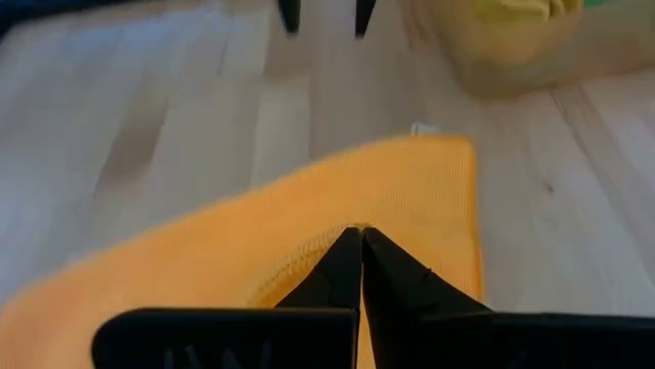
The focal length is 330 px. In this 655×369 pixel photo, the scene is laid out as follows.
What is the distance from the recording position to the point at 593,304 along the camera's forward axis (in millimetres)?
175

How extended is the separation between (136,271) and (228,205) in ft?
0.242

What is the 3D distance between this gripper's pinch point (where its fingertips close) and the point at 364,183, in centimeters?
11.7

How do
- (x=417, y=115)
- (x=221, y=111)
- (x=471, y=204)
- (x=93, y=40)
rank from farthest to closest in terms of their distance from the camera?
1. (x=93, y=40)
2. (x=221, y=111)
3. (x=417, y=115)
4. (x=471, y=204)

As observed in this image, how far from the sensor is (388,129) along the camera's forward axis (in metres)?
0.259

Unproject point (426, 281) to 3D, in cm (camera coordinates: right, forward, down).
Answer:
(2.0, 6.8, 1.9)

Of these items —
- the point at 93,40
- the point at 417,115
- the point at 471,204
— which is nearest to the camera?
the point at 471,204

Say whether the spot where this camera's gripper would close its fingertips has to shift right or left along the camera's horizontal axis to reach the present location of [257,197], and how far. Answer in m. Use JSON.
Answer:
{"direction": "left", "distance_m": 0.061}

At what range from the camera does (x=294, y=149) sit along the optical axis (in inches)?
10.43

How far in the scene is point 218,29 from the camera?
0.376 m

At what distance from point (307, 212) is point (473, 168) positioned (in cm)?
11.4

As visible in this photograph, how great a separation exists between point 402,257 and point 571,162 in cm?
20.3

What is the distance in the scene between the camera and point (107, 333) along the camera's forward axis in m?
0.035

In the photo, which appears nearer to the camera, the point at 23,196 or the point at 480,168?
the point at 480,168

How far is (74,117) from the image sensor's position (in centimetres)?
33.4

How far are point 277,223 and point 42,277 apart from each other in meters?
0.183

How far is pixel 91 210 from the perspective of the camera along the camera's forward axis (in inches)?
10.50

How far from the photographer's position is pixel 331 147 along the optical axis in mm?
260

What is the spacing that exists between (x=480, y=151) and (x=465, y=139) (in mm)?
13

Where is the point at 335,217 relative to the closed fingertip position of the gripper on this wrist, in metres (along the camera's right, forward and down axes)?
(-0.007, 0.106, 0.000)

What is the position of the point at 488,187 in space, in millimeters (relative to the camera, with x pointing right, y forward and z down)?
(106, 220, -1)

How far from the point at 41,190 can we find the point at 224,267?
0.208 meters

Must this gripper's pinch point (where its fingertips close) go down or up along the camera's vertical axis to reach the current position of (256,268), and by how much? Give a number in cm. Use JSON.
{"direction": "down", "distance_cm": 3.1}

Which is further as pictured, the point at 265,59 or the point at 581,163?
the point at 265,59

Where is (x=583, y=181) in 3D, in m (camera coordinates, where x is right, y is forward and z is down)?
(0.163, 0.211, -0.004)

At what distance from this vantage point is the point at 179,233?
0.230 m

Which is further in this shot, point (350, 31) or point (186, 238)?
point (350, 31)
